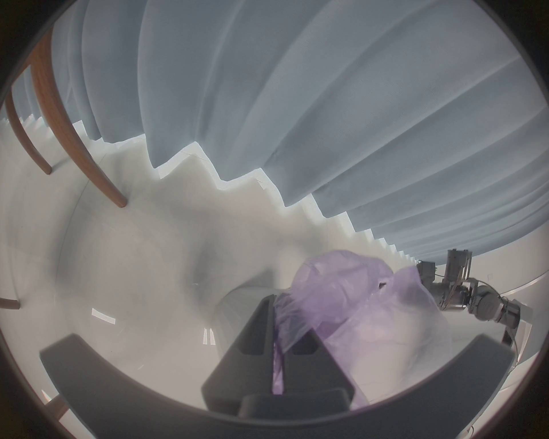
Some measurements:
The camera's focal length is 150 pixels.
Seen from the camera, the spot at (x=185, y=214) lies at a depth of 12.9 in.
In this photo, of the spot at (x=172, y=340) and the spot at (x=209, y=342), the more distant one is the spot at (x=209, y=342).
Looking through the camera, the spot at (x=157, y=279) is about 10.2 in away.
Looking at the spot at (x=350, y=117) and the spot at (x=205, y=328), what sits nearer the lens is the spot at (x=350, y=117).
The z-distance from the camera to the spot at (x=246, y=149) is 11.3 in.
